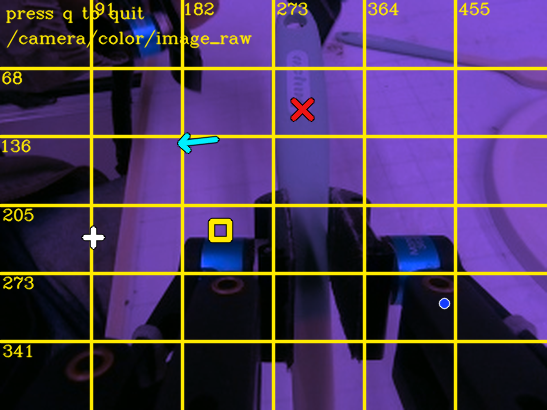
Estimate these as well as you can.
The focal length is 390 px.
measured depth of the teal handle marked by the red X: 4.0 inches
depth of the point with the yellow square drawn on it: 9.7 inches
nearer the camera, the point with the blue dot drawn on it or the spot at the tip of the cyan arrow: The point with the blue dot drawn on it
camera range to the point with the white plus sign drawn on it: 13.8 inches
